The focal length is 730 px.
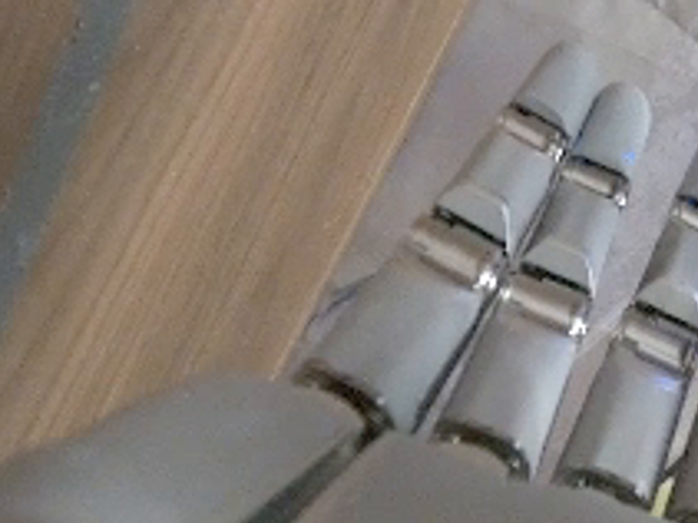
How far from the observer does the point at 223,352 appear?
1.542ft

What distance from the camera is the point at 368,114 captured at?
0.445 m

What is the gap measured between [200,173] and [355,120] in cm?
10.9

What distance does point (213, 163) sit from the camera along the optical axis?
0.360 meters

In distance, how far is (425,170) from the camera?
505mm

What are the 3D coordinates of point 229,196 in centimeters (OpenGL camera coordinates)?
(-4.7, 2.6, -38.4)

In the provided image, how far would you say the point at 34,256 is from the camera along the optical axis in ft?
1.017

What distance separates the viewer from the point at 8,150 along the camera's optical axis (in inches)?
10.86

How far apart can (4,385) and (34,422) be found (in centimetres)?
3.3

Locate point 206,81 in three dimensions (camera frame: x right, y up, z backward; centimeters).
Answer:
(-4.7, 6.3, -32.7)

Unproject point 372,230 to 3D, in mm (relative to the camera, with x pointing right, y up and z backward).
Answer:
(19, 19, -528)

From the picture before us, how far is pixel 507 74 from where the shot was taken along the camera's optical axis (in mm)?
474

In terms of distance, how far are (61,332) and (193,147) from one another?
0.270 ft

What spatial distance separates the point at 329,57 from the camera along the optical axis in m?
0.384

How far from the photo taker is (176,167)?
1.120 ft
